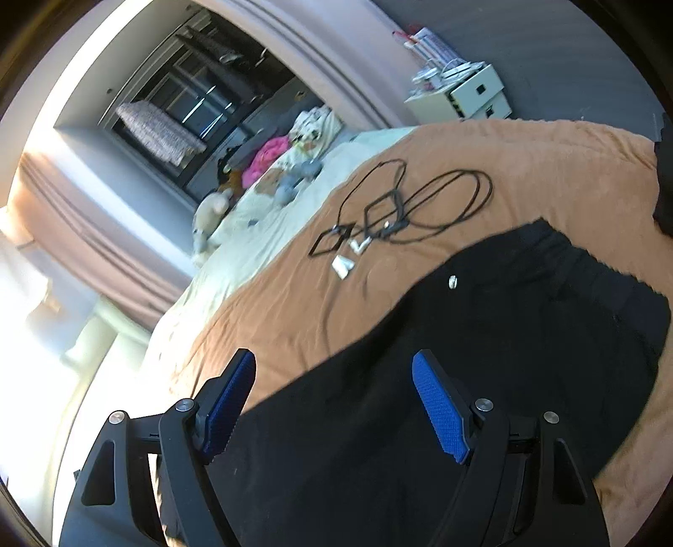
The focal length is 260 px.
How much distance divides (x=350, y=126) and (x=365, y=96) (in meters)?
0.205

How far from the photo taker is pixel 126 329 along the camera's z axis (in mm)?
1341

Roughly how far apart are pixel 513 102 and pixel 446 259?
1.430 metres

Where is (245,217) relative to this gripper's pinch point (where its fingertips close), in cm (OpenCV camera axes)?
(-52.8, -41.9, 130.6)

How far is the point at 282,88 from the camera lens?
185.3 centimetres

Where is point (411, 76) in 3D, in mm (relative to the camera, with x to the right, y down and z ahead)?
(458, -1226, 1125)

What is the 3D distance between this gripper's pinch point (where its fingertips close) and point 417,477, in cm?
18.0

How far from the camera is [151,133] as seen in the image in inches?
49.29

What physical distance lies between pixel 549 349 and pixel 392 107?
1.509 meters

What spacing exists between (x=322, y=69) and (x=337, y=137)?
1.424 ft

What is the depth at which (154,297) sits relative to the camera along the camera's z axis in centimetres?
139.6

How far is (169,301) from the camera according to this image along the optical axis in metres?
1.443

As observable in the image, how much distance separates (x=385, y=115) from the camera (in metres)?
1.242

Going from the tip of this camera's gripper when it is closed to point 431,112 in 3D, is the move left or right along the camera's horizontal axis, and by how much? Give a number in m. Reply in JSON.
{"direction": "right", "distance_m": 0.523}

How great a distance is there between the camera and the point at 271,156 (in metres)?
1.469

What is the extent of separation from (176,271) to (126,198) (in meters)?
0.623

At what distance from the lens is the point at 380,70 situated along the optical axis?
1098 millimetres

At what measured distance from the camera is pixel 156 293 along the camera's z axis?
1.397 m

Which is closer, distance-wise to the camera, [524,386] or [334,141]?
[524,386]

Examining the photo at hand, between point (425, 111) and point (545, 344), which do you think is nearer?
point (545, 344)

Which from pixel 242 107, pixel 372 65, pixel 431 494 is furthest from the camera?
pixel 242 107

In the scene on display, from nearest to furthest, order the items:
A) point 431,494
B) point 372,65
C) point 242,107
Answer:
point 431,494, point 372,65, point 242,107

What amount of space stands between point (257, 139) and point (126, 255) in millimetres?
1138

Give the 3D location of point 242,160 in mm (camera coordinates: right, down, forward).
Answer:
(-617, -825, 1537)

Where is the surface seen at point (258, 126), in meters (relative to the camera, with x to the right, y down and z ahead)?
(-0.689, -1.426, 1.992)

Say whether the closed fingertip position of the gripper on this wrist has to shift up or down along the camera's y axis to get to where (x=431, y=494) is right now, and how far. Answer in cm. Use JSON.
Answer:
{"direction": "down", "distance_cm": 15.7}
